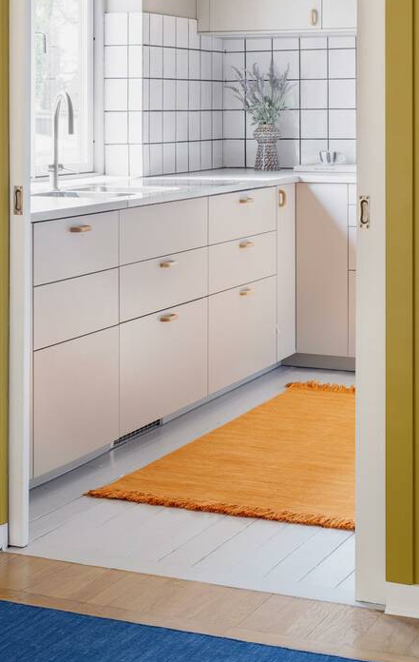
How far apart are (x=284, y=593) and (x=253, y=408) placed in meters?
2.06

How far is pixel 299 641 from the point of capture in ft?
9.14

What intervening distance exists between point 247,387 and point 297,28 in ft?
5.67

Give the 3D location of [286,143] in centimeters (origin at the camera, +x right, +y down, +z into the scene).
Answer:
(39, -96, 630)

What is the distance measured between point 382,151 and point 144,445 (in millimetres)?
1933

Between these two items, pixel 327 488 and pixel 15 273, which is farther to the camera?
pixel 327 488

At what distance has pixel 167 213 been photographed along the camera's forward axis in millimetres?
4491

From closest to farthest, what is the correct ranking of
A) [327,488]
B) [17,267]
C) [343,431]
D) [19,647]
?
[19,647] → [17,267] → [327,488] → [343,431]

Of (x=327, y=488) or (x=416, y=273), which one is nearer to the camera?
(x=416, y=273)

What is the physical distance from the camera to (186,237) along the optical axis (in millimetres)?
4688

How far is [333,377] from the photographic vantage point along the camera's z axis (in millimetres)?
5803

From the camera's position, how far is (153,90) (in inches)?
216

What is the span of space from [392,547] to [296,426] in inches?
73.4

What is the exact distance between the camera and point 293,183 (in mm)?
5750

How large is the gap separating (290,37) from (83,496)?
10.3 feet

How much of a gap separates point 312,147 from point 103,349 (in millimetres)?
2530

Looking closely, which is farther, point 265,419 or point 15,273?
point 265,419

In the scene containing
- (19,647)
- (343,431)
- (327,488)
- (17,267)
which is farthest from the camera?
(343,431)

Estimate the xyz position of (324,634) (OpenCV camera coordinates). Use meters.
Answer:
(0.26, 0.70, 2.82)

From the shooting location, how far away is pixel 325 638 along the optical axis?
2803 millimetres

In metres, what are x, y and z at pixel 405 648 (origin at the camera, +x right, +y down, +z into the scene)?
(0.44, 0.71, 2.75)

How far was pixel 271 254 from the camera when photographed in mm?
5551

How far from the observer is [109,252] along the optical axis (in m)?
4.08
